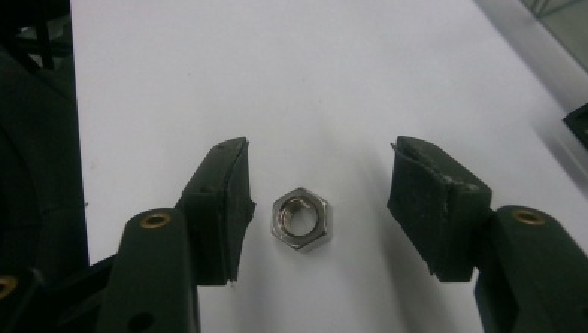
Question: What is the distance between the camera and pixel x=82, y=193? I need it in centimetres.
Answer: about 17.3 centimetres

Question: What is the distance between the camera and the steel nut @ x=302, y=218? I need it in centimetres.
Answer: about 12.0 centimetres

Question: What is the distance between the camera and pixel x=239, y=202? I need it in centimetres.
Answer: about 9.1 centimetres

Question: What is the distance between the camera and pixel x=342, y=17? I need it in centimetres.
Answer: about 15.5 centimetres

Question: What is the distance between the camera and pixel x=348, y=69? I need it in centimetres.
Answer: about 14.4 centimetres

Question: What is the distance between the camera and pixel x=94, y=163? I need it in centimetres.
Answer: about 16.4 centimetres

